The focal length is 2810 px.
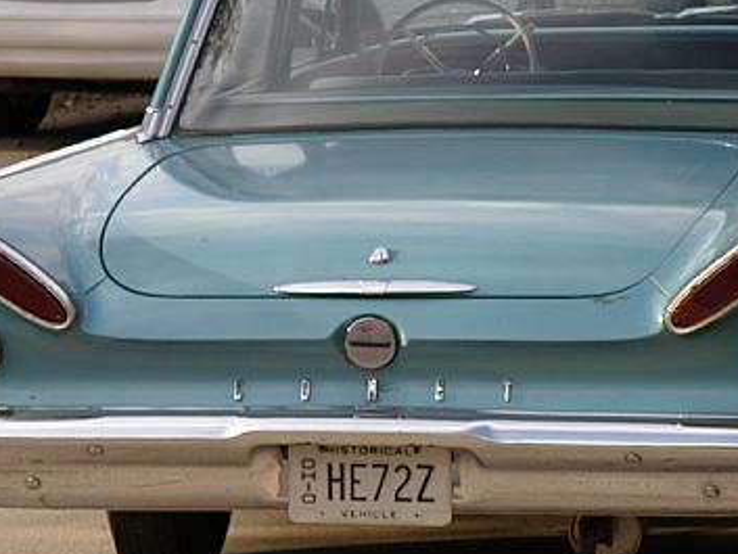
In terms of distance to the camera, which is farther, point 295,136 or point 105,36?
point 105,36

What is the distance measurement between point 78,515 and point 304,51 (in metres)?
1.33

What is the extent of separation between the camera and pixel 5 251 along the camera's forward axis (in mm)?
5585

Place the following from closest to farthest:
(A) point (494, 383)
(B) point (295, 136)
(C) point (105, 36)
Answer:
1. (A) point (494, 383)
2. (B) point (295, 136)
3. (C) point (105, 36)

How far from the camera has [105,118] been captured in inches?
635

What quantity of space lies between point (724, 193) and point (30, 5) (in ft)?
27.5

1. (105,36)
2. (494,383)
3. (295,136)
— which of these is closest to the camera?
(494,383)

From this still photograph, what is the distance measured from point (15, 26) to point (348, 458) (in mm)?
8452

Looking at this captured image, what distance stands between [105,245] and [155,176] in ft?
1.45

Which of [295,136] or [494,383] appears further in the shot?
[295,136]

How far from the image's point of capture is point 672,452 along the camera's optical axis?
523cm

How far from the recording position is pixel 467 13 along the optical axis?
6.78 meters

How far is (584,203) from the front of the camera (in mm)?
5643

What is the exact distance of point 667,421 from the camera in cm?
528

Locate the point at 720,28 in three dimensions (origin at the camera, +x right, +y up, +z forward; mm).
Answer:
(814, 577, 6494)

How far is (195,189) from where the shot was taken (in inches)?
235

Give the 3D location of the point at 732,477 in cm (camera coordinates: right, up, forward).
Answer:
(68, -37, 524)

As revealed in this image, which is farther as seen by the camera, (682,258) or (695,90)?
(695,90)

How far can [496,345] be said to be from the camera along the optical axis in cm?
534

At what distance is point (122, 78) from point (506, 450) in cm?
838

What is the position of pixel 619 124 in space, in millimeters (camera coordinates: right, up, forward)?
(557, 339, 6233)

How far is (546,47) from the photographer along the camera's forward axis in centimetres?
660

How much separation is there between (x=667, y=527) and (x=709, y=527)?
4.0 inches
